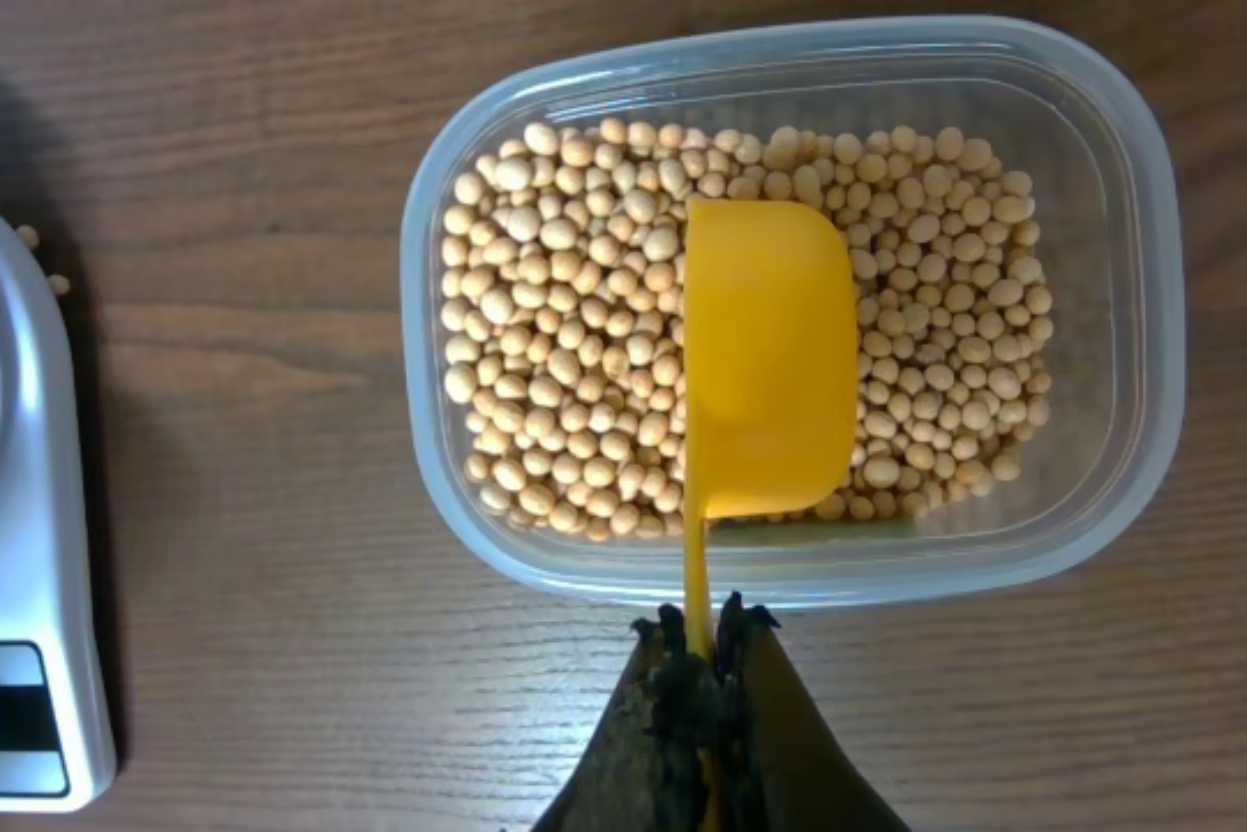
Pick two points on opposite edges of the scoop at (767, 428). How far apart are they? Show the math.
True size ≈ 3.0 cm
Endpoints: (687, 428), (853, 428)
Apparent size = 853 - 687 = 166 px
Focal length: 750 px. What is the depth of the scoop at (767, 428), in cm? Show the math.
Depth = focal length * true size / apparent size = 750 * 3.0 / 166 = 13.6 cm
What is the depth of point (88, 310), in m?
0.255
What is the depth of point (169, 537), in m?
0.254
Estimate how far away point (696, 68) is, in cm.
15.6
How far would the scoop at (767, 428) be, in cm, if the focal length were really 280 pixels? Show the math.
Depth = focal length * true size / apparent size = 280 * 3.0 / 166 = 5.1 cm
